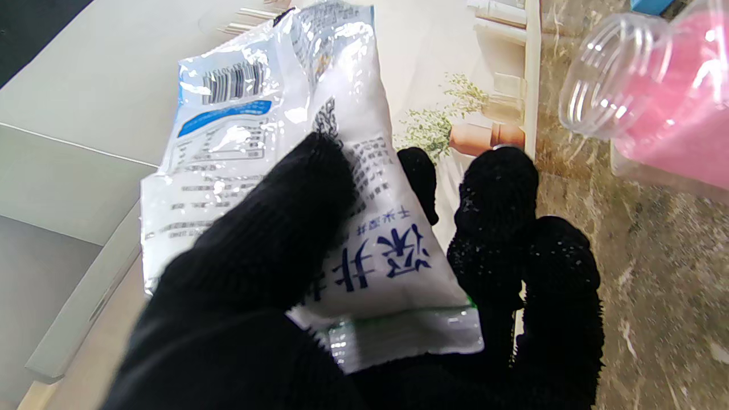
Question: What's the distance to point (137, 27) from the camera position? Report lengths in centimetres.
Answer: 76.3 cm

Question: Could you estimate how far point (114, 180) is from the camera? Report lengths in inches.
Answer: 22.1 in

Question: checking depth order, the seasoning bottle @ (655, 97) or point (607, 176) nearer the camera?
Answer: The seasoning bottle @ (655, 97)

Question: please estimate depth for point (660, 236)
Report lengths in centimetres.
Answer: 23.4 cm

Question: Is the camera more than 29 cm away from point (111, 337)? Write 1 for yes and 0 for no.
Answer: 1

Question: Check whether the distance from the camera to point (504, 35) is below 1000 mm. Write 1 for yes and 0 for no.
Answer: 1

